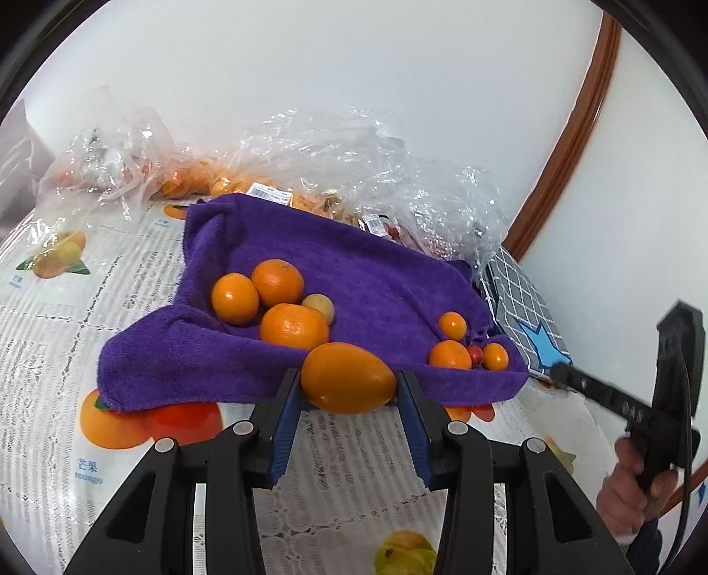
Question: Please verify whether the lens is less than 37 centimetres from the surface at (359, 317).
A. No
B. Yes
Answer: B

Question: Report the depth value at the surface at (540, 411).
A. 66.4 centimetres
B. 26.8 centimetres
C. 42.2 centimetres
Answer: B

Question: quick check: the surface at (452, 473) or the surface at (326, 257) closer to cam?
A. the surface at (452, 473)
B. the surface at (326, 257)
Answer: A

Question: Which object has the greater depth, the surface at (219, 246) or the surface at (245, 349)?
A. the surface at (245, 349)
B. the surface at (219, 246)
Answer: B

